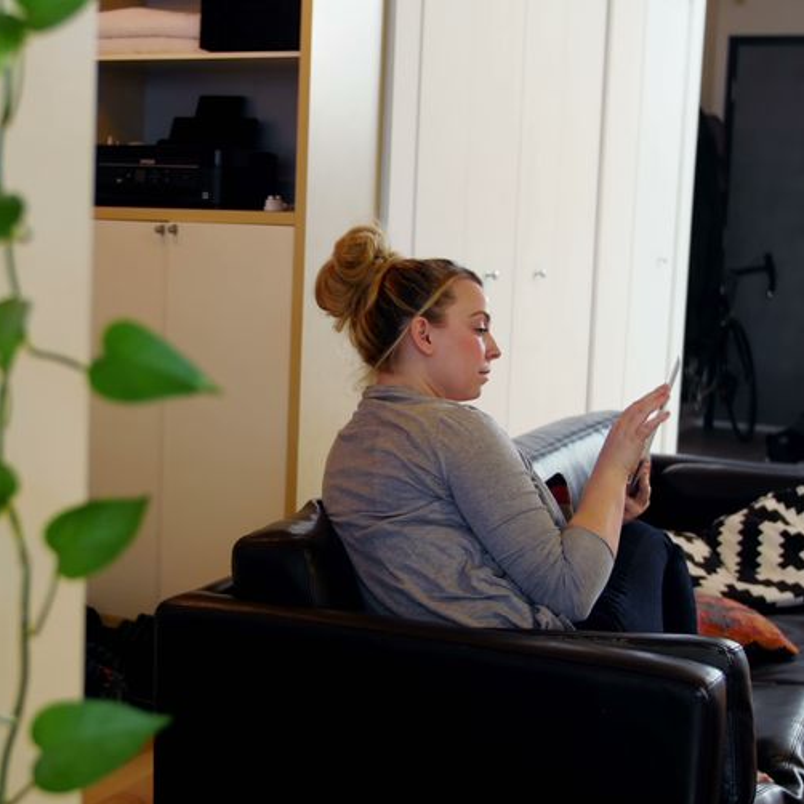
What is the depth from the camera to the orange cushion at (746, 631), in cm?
309.4
